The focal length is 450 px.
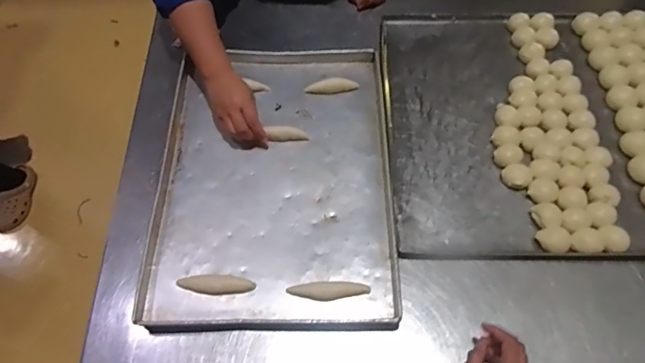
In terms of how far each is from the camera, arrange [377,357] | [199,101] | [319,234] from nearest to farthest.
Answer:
[377,357]
[319,234]
[199,101]

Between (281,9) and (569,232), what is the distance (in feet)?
2.35

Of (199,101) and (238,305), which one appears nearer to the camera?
(238,305)

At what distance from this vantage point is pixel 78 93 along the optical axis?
6.853 feet

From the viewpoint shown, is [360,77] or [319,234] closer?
[319,234]

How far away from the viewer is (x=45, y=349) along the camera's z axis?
1.67 meters

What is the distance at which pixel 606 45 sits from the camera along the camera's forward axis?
87.5 cm

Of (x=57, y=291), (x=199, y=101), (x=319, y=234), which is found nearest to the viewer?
(x=319, y=234)

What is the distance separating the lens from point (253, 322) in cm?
63.8

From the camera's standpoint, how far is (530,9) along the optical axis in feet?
3.12

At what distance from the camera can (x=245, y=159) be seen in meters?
0.80

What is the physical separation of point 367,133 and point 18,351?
5.265 feet

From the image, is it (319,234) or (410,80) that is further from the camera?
(410,80)

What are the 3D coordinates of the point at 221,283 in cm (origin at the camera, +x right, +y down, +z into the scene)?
(-15.1, 15.2, 67.2)

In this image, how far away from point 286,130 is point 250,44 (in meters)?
0.24

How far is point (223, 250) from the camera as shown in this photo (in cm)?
71.0

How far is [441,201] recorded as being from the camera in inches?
29.29

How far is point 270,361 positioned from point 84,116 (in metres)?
1.83

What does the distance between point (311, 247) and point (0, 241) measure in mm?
1511

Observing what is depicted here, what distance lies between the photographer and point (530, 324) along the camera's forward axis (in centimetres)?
64.5

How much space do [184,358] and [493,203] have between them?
1.737ft

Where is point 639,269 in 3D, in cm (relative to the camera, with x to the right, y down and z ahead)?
(47.3, 13.2, 67.1)

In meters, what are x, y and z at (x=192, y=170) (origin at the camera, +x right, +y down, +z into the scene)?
(-0.225, -0.020, 0.778)
